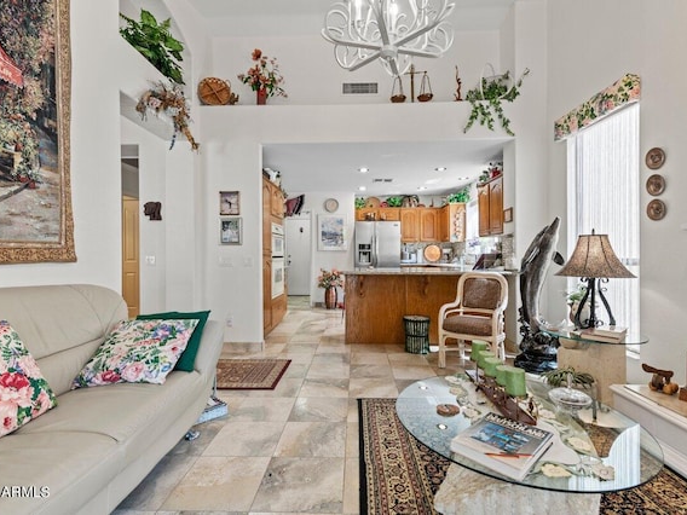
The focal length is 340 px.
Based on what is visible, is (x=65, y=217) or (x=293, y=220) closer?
(x=65, y=217)

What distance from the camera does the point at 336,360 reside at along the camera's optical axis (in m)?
3.60

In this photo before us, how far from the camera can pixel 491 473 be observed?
3.55 feet

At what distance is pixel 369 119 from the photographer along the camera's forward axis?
3880mm

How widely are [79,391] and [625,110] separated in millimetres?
3981

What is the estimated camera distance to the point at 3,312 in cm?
155

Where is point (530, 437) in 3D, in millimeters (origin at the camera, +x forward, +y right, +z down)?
(1234, 684, 656)

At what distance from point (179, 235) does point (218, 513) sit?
2.97 m

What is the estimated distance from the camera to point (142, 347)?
5.94 feet

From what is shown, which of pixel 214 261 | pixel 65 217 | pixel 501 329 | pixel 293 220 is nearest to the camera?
pixel 65 217

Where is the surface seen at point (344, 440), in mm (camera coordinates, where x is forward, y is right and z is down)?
(2068, 6, 1110)

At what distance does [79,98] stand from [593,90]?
3.94 m

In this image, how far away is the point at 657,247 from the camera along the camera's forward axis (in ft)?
7.41

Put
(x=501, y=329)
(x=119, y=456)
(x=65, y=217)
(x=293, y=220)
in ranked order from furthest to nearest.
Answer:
1. (x=293, y=220)
2. (x=501, y=329)
3. (x=65, y=217)
4. (x=119, y=456)

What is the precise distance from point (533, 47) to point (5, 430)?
5.01 meters

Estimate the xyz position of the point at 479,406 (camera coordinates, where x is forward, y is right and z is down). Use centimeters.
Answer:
(156, 63, 69)

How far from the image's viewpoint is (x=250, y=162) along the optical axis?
399 cm

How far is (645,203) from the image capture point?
235 cm

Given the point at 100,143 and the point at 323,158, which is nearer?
the point at 100,143

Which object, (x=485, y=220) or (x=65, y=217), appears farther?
(x=485, y=220)

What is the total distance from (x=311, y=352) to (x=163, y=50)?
3.36 m

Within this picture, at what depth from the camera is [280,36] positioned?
4391 mm

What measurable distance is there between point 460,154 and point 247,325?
11.1 ft
